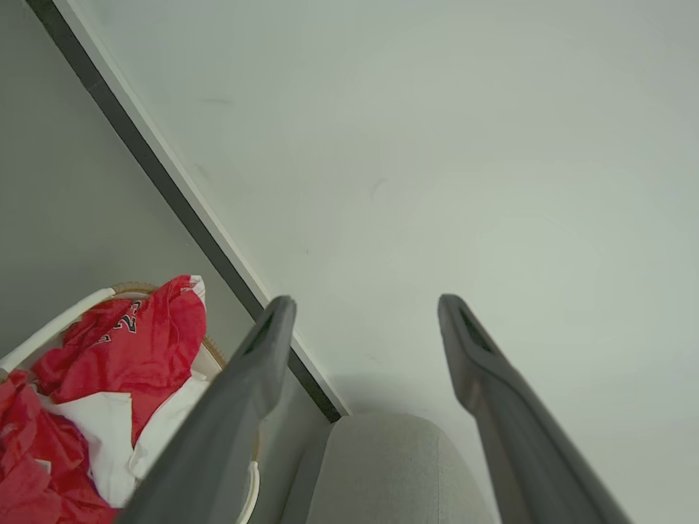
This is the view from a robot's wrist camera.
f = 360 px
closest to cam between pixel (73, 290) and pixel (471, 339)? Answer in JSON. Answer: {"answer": "pixel (471, 339)"}
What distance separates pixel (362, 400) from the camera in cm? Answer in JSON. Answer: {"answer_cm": 87.2}
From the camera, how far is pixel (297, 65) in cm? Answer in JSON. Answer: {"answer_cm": 51.2}
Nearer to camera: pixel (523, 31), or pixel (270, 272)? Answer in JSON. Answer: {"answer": "pixel (523, 31)"}
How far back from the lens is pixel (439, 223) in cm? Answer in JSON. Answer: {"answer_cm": 59.5}
